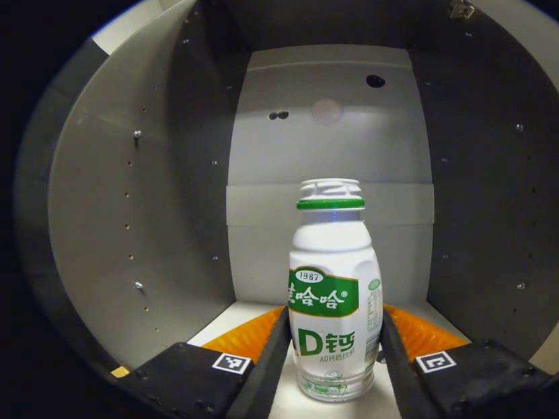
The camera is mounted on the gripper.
[INFO] the surface at [418, 235] distance from lens (centimeters): 28
[INFO] the surface at [508, 154] depth from viewpoint (centimeters): 10
[INFO] the surface at [368, 72] depth (centimeters): 30
[INFO] distance the surface at [395, 335] to the surface at [309, 189] (centimeters): 10
[INFO] depth at the surface at [395, 335] (centimeters): 8
[INFO] range the surface at [368, 72] to the surface at [280, 314] (centimeters): 44
[INFO] camera proximity the surface at [286, 107] vs the surface at [280, 314]: surface at [280, 314]
